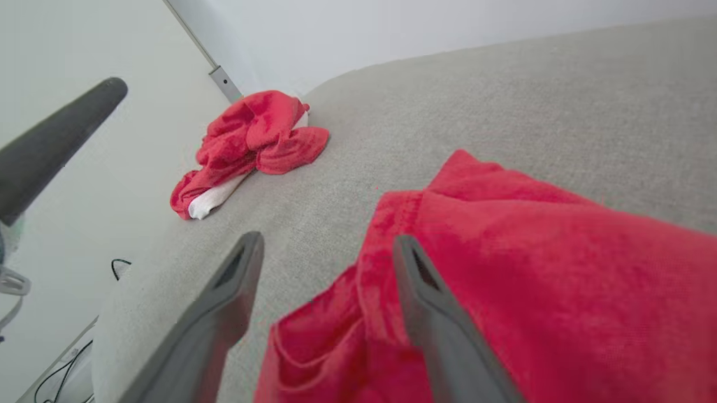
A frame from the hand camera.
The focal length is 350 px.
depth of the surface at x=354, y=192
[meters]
0.232 m or so.
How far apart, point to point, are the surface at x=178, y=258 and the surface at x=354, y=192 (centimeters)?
It's about 18.9 cm.
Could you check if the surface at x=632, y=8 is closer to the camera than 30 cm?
no
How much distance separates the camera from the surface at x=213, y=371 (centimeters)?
About 7.1 cm.
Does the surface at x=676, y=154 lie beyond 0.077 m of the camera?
yes
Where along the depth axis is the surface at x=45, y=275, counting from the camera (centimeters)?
Roughly 81.2 cm.
